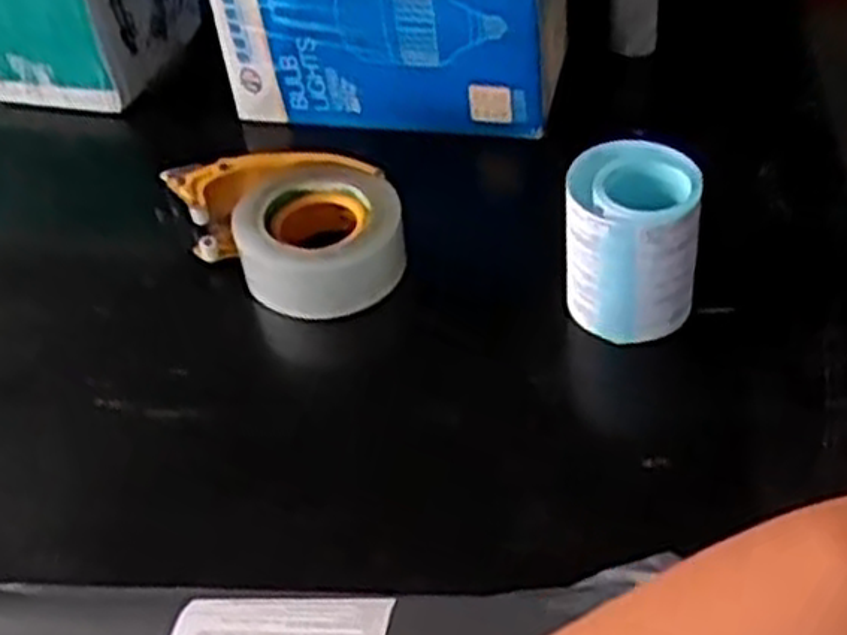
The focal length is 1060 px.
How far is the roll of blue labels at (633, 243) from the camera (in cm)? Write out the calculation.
Endpoints: (633, 139), (633, 345)
Physical span ≈ 13.7 cm
Span in pixels = 345 - 139 = 206 px
Depth = focal length · physical span / span in pixels = 1060 · 13.7 / 206 = 70.5 cm
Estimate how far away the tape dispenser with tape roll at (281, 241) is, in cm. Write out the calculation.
Endpoints: (169, 191), (396, 191)
Physical span ≈ 16.2 cm
Span in pixels = 396 - 169 = 227 px
Depth = focal length · physical span / span in pixels = 1060 · 16.2 / 227 = 75.6 cm
